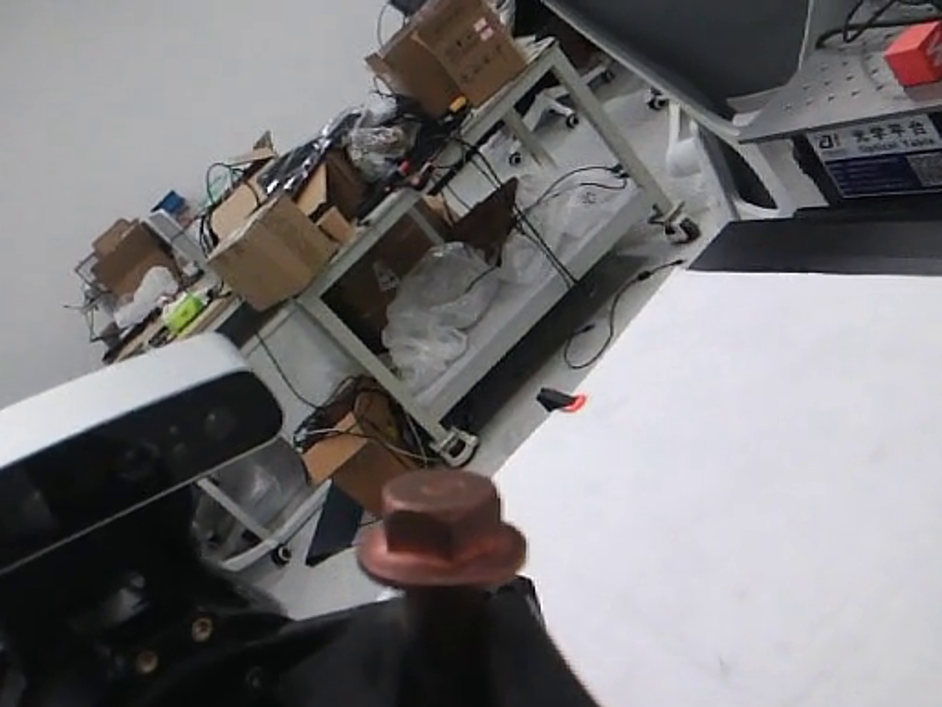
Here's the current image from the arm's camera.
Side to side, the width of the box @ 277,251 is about 27.3 cm.
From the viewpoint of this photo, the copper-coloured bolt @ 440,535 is 9.6 cm away.
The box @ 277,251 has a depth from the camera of 222.4 cm.
